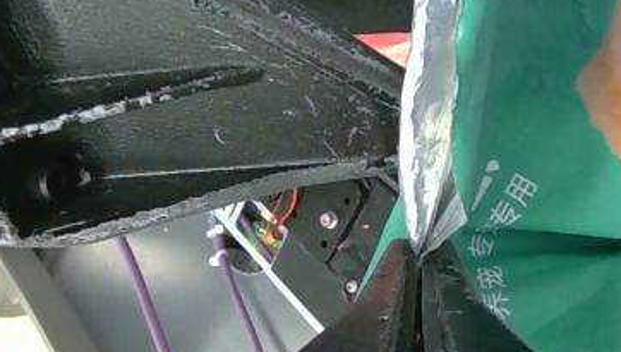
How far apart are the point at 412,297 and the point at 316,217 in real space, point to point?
It's about 0.485 meters.

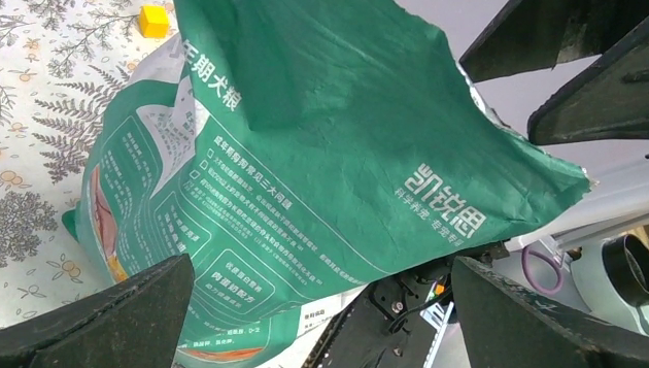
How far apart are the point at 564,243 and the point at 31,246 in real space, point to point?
It's about 0.792 meters.

